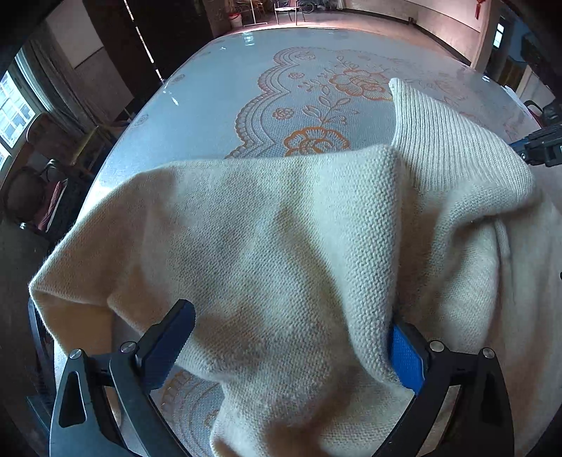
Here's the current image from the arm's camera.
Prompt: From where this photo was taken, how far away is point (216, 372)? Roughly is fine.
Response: roughly 100 millimetres

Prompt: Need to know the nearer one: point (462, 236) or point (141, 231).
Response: point (462, 236)

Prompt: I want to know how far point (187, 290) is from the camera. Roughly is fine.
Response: roughly 128 millimetres

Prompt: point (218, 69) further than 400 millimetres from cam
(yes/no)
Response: no

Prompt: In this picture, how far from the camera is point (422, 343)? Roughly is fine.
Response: roughly 67 millimetres

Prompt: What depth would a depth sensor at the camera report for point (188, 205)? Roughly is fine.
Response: roughly 154 millimetres

